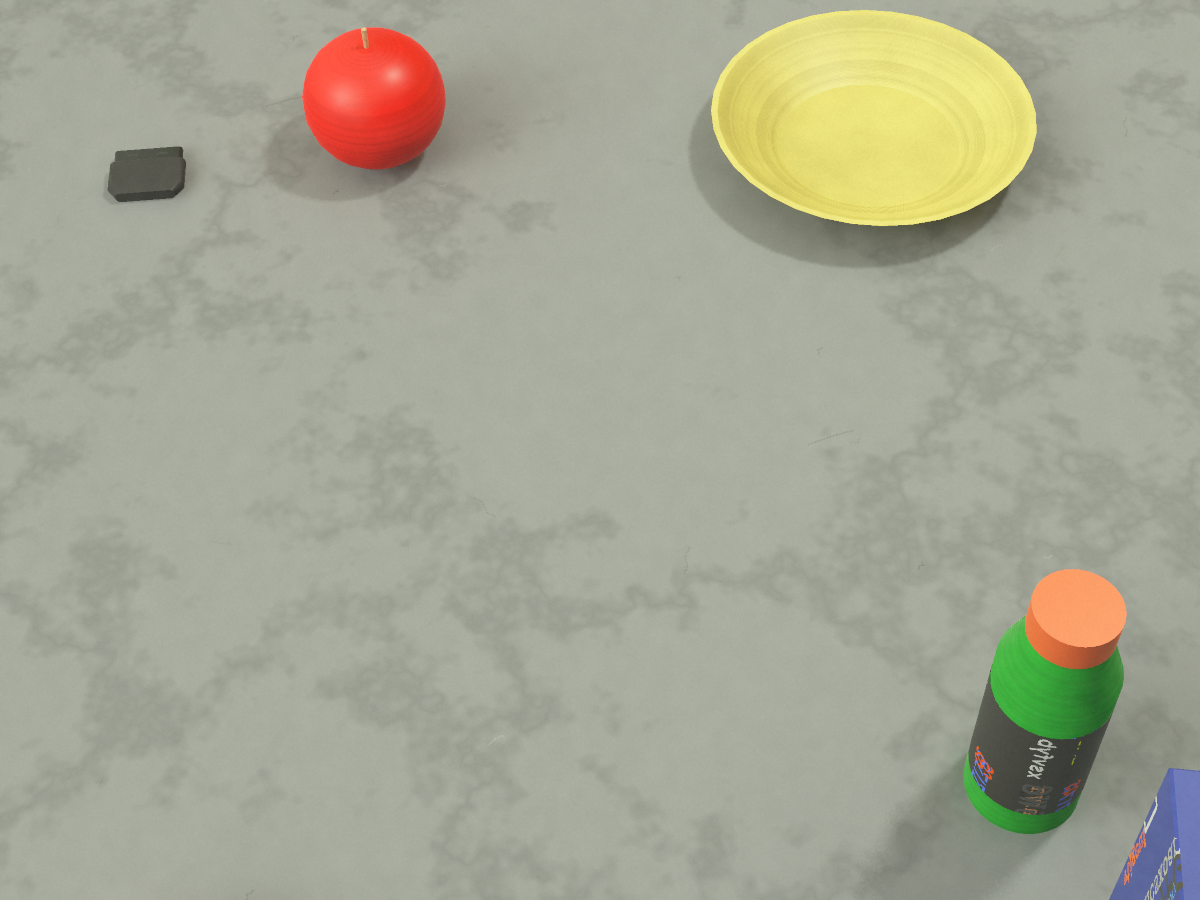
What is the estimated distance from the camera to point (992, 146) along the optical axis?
87.3 cm

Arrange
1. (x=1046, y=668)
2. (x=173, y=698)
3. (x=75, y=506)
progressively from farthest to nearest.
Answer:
(x=75, y=506) > (x=173, y=698) > (x=1046, y=668)

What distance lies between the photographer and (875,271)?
841 mm

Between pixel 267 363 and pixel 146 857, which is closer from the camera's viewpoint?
pixel 146 857

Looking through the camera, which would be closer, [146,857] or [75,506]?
[146,857]

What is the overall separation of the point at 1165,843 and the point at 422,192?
534 millimetres

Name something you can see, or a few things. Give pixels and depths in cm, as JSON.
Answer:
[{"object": "plug", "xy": [147, 174], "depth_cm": 88.1}, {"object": "plate", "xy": [873, 117], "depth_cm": 90.0}]

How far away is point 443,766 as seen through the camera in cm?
68.5

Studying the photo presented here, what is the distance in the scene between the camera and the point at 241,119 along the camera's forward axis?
915 mm

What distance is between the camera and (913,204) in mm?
857

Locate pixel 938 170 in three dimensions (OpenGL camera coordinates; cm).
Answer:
(16.2, 13.4, -87.6)

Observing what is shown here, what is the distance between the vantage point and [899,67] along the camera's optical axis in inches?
36.04

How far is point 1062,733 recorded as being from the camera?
1.989 ft

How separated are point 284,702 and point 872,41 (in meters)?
0.452

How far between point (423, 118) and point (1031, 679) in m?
0.413

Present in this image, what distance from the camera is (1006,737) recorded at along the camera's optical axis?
62.3 cm

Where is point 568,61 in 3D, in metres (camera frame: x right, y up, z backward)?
(-0.016, 0.199, -0.938)

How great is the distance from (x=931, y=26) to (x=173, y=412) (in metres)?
0.419
